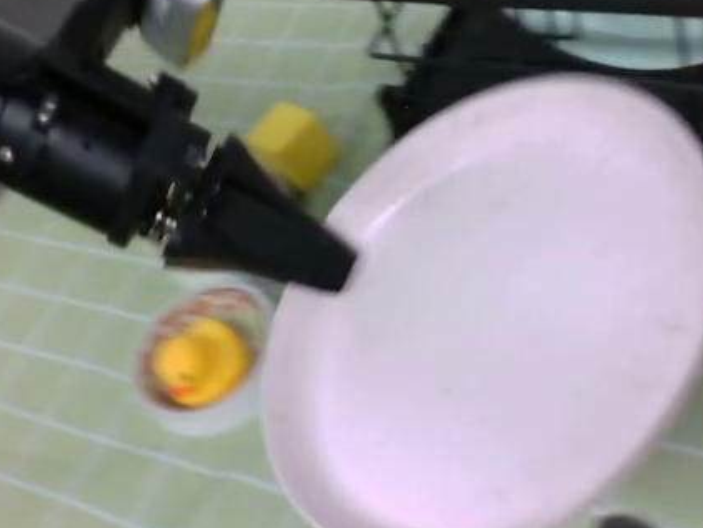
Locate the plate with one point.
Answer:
(498, 313)

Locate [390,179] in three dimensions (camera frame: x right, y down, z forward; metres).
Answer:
(0.018, -0.038, 0.456)

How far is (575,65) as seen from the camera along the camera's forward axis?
1.884ft

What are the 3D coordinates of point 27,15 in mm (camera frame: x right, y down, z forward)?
(-279, -213, 898)

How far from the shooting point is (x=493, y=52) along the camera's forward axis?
2.035 ft

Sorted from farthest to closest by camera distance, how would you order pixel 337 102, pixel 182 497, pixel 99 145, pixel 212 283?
pixel 337 102, pixel 212 283, pixel 182 497, pixel 99 145

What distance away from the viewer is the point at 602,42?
55.2cm

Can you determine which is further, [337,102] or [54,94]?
[337,102]

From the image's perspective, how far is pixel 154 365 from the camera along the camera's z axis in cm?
57.7

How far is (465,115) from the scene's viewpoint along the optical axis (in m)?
0.436

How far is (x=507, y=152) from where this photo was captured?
0.421m

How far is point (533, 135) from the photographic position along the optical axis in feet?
1.351

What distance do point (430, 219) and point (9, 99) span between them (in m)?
0.177

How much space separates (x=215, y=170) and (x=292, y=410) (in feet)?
0.358

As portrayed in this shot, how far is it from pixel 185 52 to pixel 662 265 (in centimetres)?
21.8

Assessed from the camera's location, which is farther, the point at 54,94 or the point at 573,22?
the point at 573,22

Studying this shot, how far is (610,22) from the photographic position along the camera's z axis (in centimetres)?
54.2

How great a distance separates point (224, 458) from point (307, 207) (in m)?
0.172

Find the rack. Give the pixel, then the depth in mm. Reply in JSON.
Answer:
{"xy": [598, 4], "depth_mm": 456}
